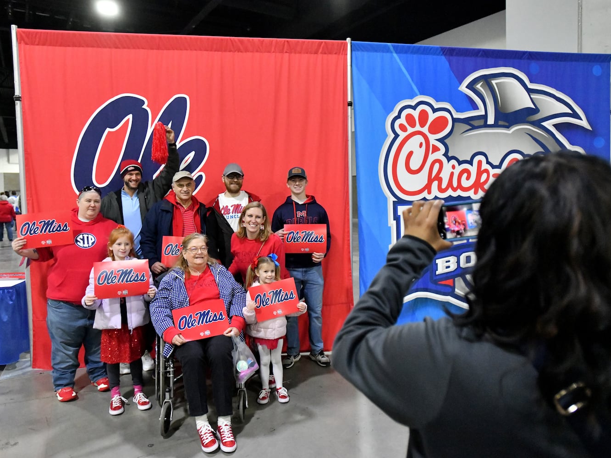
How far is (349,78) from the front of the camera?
12.8 feet

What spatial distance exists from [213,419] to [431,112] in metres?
3.15

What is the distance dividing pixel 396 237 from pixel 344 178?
0.72 m

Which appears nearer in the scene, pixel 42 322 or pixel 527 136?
pixel 42 322

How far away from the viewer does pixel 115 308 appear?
3054mm

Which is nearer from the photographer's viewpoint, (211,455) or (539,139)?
(211,455)

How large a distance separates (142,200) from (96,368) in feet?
4.44

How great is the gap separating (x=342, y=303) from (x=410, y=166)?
1405 millimetres

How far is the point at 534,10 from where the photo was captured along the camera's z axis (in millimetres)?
5099

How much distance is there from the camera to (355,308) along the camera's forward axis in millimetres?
821

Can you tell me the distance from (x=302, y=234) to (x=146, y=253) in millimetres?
1227

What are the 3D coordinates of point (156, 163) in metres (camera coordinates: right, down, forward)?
(-1.27, -0.56, 3.78)

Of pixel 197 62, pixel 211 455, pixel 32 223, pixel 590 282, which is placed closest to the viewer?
pixel 590 282

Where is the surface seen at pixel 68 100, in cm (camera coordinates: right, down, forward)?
(-194, -105, 360)

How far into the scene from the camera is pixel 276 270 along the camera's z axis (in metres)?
3.24

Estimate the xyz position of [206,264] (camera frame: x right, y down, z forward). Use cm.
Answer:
(-69, 25, 308)

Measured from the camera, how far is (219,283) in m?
3.04

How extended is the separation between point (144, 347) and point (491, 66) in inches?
154

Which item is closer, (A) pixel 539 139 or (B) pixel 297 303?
(B) pixel 297 303

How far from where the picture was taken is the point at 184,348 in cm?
275

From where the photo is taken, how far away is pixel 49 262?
3.39 m

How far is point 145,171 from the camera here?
3.79 m

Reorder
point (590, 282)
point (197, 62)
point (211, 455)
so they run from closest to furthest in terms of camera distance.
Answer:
point (590, 282) < point (211, 455) < point (197, 62)
